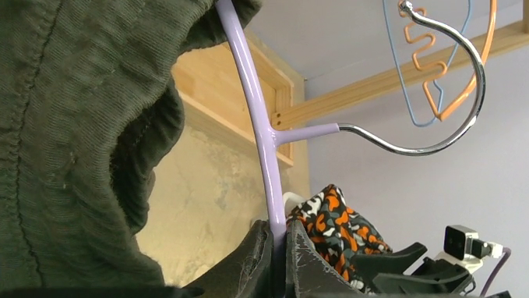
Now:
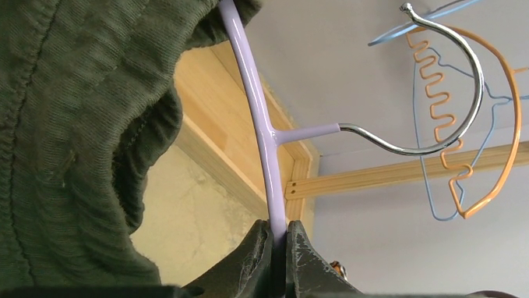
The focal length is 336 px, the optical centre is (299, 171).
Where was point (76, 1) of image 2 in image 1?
moved
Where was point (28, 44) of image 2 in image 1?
moved
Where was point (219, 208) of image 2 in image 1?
[202, 154]
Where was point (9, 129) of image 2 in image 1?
moved
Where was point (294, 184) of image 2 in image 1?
[278, 115]
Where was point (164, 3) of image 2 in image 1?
moved
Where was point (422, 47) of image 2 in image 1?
out of view
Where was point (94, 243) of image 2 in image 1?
moved
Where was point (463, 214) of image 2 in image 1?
[440, 116]
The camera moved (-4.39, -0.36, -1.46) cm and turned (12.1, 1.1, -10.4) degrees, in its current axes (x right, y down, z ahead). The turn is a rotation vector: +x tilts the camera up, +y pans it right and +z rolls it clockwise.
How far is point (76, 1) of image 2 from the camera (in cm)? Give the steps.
Same point in image 1: it moved, so can't triangulate
Estimated depth ≈ 10.1 cm
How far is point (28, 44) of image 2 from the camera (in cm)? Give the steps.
Same point in image 1: it moved, so can't triangulate
Estimated depth ≈ 10.3 cm
